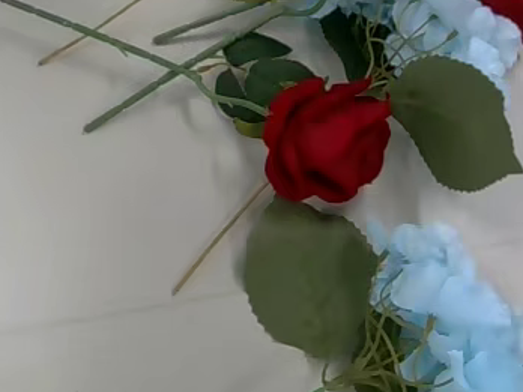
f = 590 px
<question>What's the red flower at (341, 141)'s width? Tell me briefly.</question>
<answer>In reality, the red flower at (341, 141) is 78 mm wide.</answer>
